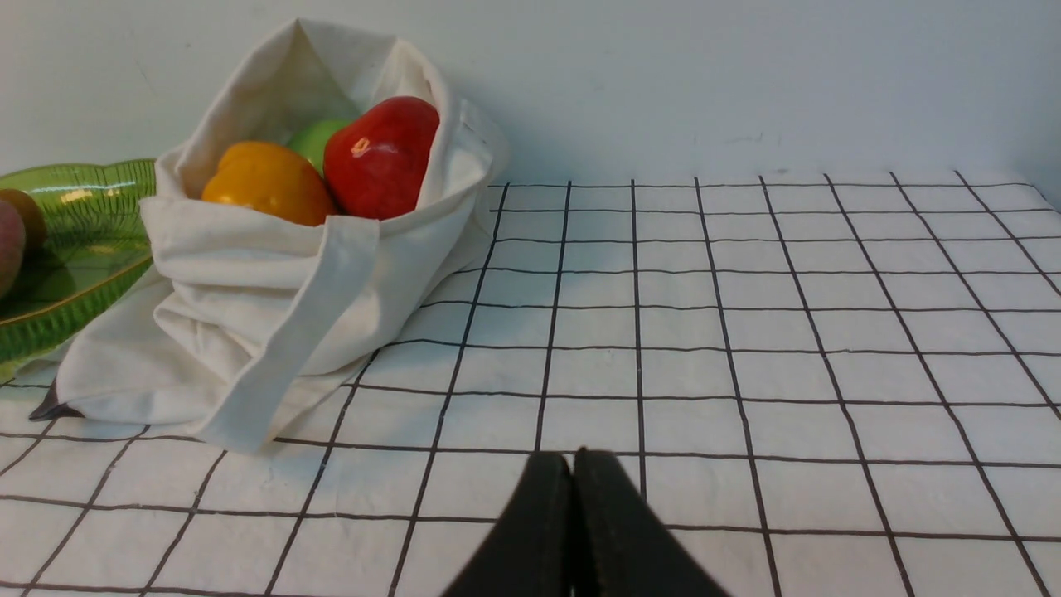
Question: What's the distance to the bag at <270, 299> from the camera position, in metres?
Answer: 0.382 m.

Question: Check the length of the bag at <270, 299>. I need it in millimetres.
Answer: 257 mm.

